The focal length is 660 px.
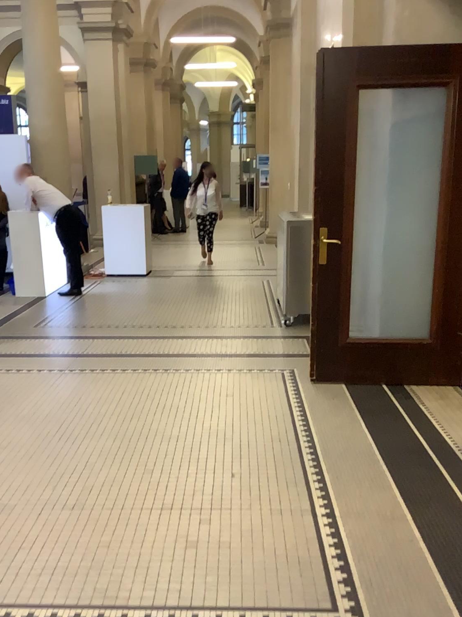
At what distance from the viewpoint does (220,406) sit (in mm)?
4142

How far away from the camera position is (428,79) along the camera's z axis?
14.0ft

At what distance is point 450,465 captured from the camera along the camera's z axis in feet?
10.7

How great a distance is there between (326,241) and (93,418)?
1891 mm

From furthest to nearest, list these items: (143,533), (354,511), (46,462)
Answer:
(46,462), (354,511), (143,533)

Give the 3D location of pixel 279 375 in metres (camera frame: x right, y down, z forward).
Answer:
(0.35, 0.48, 4.74)

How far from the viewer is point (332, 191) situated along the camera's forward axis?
4.32 m

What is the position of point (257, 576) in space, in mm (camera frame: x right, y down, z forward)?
(99, 983, 2379)

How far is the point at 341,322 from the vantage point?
4.51 meters

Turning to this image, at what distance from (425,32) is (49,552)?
379 centimetres

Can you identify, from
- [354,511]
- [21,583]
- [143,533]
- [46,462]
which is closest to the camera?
[21,583]

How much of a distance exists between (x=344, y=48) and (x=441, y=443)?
258 centimetres

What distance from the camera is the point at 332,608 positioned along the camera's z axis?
7.25 ft

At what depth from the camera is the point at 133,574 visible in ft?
7.85

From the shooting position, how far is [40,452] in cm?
343

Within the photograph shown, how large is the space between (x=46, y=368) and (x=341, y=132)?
266 centimetres

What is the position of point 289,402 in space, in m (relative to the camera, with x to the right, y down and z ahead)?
(0.37, 0.60, 4.19)

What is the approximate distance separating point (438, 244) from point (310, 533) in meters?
2.54

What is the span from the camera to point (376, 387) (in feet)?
14.6

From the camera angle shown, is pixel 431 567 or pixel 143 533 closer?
pixel 431 567

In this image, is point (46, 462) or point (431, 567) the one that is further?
point (46, 462)

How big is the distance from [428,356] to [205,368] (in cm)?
160
